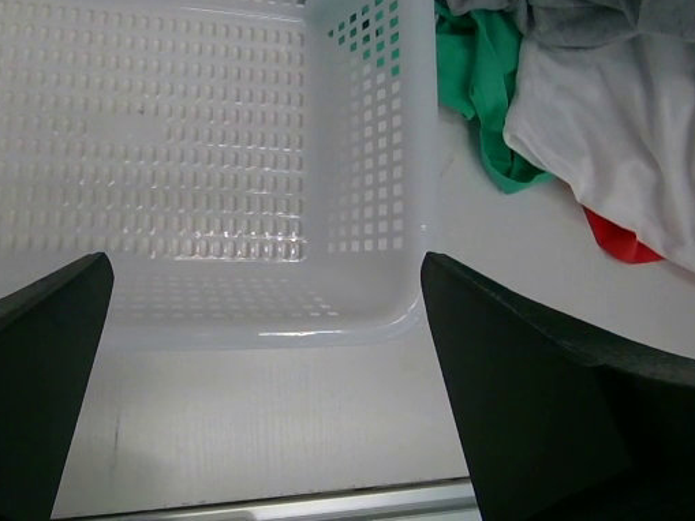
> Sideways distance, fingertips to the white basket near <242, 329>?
13 mm to the left
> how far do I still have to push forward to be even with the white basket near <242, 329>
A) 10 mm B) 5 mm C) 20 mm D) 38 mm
D
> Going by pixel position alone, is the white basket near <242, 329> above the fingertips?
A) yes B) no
B
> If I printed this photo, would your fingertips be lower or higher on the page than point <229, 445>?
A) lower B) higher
B
